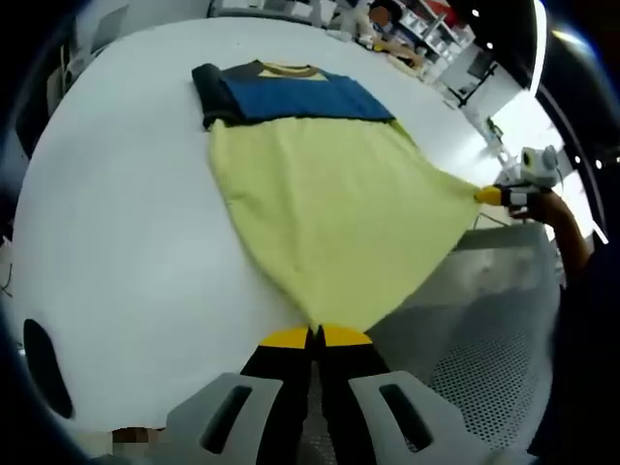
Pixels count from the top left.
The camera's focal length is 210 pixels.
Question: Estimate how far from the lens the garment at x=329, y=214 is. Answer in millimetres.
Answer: 197 millimetres

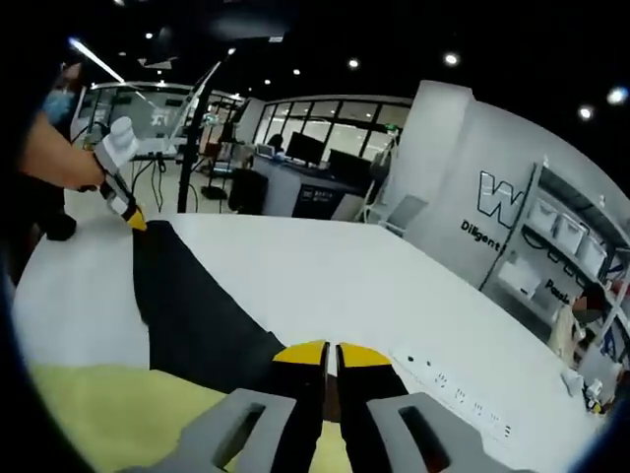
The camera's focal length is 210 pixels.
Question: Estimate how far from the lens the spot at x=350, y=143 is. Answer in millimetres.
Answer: 3531 millimetres

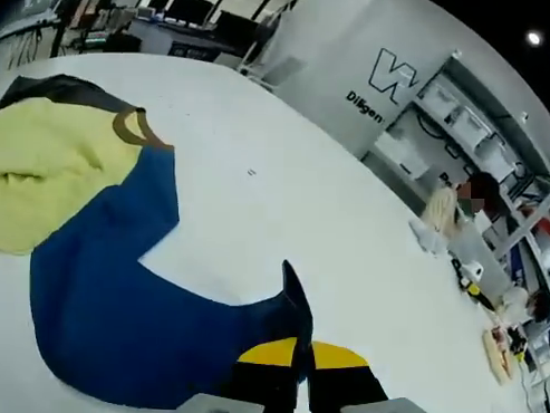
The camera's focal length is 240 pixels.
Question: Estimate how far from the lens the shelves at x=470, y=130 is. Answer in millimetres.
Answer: 1262 millimetres

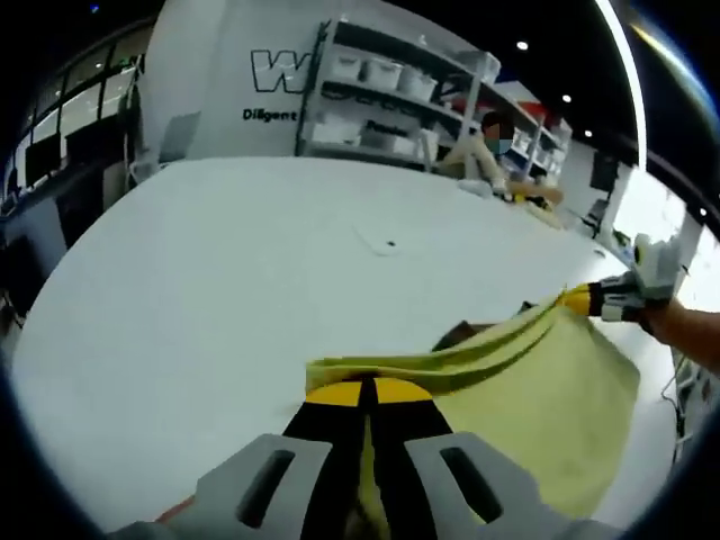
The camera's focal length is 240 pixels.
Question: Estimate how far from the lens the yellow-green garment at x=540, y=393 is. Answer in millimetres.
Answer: 120 millimetres

